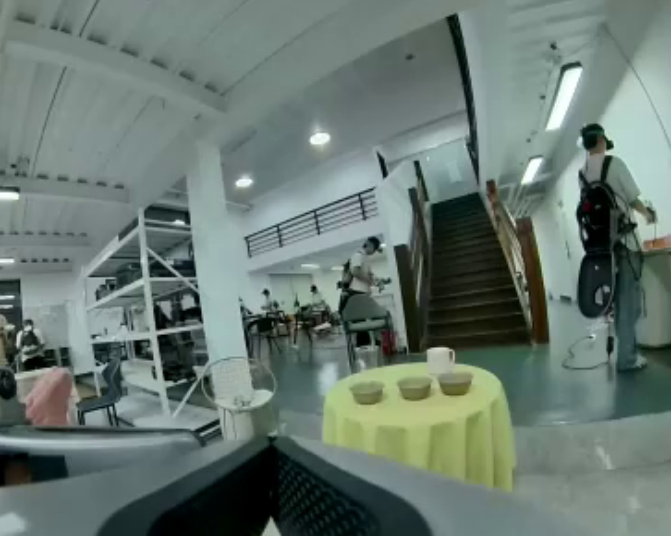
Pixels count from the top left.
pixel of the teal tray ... not in the image
the surface at 435,104 range from camera ... 6.6 m
3D distance between the surface at 198,122 and the surface at 472,405 ... 2.7 m
